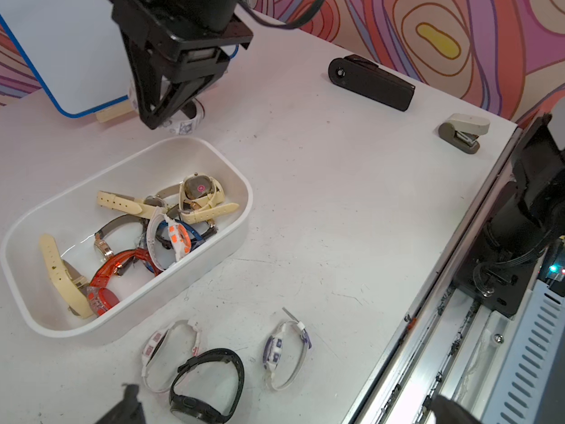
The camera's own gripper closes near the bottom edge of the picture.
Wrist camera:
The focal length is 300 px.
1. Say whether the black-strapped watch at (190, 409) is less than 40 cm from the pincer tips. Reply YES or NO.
YES
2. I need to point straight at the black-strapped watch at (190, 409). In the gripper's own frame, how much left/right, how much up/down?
left by 7.6 cm / down by 13.7 cm
